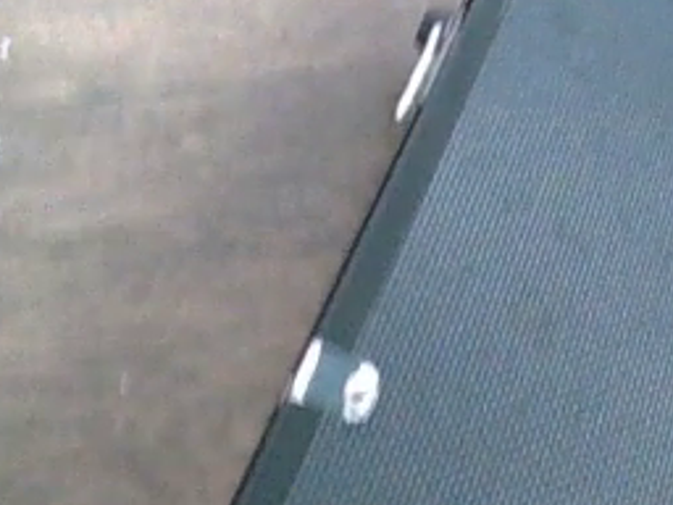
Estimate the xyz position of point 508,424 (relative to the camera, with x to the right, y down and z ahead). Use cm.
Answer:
(3.4, 3.4, 20.0)

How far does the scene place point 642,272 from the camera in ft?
0.735

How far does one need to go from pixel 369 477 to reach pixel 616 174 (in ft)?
0.310

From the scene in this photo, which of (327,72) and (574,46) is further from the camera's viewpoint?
(327,72)

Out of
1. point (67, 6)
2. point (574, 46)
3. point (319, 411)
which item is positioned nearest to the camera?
point (319, 411)

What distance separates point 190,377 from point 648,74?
0.133 m

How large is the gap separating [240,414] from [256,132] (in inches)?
3.14

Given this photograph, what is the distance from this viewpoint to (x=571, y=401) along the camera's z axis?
20.5 cm

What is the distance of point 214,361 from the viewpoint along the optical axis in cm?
25.7

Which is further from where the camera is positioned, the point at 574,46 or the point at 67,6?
the point at 67,6

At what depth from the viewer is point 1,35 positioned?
284mm

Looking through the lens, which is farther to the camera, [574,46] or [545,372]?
[574,46]

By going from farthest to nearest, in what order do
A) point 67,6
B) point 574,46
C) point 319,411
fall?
point 67,6, point 574,46, point 319,411

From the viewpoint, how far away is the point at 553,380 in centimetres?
20.6

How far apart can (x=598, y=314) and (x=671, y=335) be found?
0.71 inches

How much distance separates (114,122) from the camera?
0.280m

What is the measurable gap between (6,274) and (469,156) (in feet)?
0.370

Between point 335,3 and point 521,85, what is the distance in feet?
0.310

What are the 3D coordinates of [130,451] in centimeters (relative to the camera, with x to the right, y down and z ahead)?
(-4.7, 4.6, 24.3)

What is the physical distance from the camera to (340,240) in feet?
0.921

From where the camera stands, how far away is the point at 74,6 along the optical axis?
293 mm

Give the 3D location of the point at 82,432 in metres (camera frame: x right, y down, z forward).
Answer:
(-0.058, 0.042, 0.242)

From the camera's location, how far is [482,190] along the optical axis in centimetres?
22.2
